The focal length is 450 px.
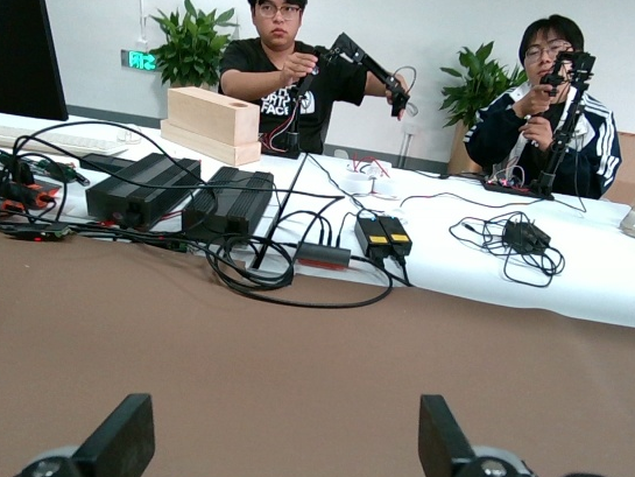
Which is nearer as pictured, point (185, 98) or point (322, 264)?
point (322, 264)

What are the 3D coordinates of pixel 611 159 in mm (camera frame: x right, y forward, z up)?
(931, 1417, 251)

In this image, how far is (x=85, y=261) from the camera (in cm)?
69.0

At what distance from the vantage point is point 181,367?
52.5 centimetres

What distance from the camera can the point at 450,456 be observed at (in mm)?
113

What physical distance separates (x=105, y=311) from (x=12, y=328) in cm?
10.4

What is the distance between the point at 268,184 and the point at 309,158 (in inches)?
16.66

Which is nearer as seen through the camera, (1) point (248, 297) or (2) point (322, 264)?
(1) point (248, 297)

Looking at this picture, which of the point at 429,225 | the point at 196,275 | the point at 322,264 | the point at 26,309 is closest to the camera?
the point at 26,309

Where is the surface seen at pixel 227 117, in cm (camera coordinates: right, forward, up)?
(-22.6, 115.3, 30.5)

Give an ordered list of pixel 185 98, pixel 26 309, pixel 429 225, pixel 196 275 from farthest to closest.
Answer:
pixel 185 98
pixel 429 225
pixel 196 275
pixel 26 309

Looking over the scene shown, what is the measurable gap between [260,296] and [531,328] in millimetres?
419

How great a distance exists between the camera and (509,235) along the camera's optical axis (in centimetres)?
97.2

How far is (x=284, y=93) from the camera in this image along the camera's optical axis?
1.714 meters

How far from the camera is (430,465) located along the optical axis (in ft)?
0.431

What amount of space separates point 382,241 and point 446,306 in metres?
0.182

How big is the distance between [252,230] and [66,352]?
372 mm

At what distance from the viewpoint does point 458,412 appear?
1.693ft

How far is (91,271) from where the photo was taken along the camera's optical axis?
671 mm

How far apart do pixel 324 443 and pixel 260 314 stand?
223 millimetres

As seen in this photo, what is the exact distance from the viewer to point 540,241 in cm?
93.4

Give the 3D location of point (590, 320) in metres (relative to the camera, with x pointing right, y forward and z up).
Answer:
(0.458, 0.741, -0.137)

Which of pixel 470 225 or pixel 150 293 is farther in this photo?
pixel 470 225
